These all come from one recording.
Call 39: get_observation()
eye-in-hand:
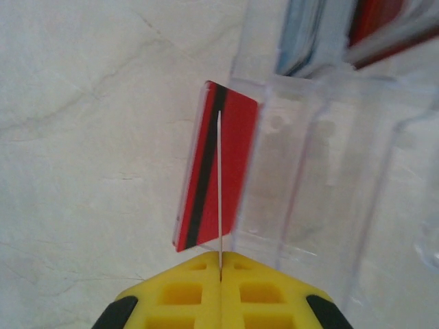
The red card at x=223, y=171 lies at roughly 15.2 centimeters from the camera.
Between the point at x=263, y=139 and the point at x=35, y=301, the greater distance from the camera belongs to the point at x=35, y=301.
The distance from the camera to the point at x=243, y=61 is 17.6 centimeters.
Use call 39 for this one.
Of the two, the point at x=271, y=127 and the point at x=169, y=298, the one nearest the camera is the point at x=169, y=298.
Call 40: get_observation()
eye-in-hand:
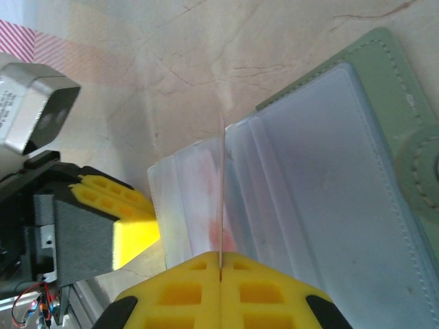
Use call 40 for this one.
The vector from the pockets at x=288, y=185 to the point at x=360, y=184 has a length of 3.0 centimeters.
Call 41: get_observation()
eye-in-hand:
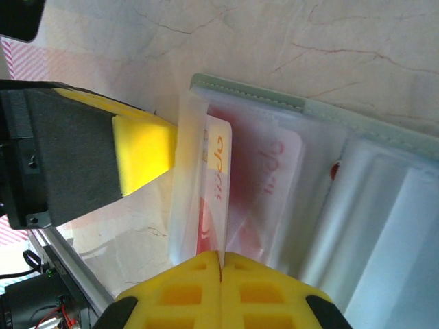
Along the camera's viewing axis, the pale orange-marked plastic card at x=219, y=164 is 9.3 centimeters out.
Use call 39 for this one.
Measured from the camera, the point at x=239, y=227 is 18.6 centimeters away.
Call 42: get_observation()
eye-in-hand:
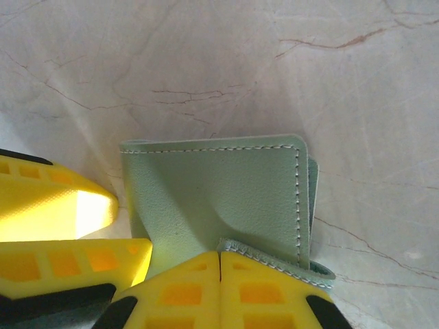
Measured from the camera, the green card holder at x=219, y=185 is 9.3 centimeters away.
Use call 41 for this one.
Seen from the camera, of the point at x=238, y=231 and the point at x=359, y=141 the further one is the point at x=238, y=231.
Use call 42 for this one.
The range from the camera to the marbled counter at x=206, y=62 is 10.0 centimeters.
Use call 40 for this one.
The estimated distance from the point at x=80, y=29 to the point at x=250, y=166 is 32.4 centimeters.
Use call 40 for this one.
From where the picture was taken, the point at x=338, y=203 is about 10.4 centimeters away.
